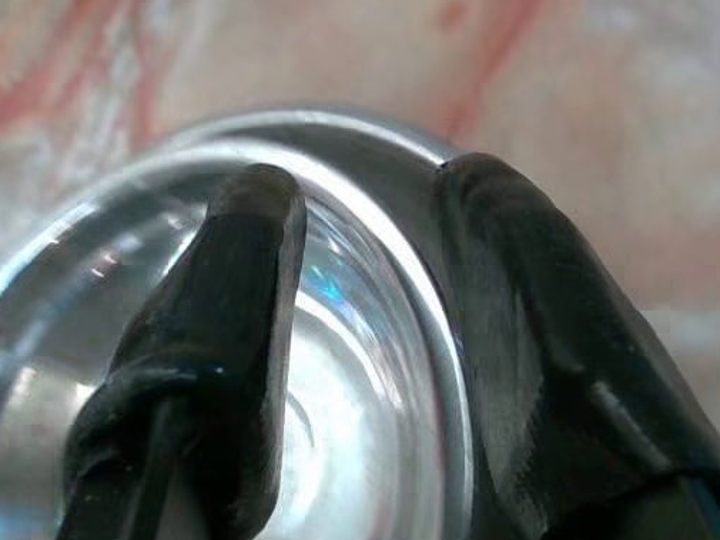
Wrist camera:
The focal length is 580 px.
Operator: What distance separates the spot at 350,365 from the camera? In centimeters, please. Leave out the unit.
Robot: 13.8
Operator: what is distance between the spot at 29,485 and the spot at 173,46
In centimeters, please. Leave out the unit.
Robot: 20.7
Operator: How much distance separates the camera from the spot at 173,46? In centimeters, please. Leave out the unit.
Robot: 27.4
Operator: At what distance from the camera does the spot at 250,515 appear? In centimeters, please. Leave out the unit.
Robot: 6.7
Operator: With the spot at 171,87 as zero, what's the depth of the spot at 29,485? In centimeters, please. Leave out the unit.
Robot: -10.7
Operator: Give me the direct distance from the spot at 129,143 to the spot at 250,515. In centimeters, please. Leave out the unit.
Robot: 22.3
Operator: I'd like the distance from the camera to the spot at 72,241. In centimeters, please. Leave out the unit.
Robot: 16.0
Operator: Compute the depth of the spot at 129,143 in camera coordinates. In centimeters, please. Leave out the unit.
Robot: 25.2
